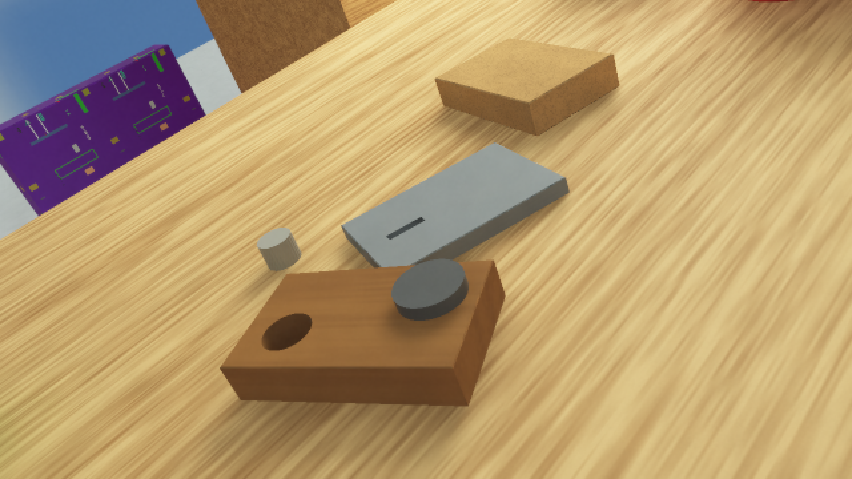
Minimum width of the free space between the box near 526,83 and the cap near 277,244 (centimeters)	14.3
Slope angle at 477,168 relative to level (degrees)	0
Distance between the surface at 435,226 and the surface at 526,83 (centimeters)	12.5
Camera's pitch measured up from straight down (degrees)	59
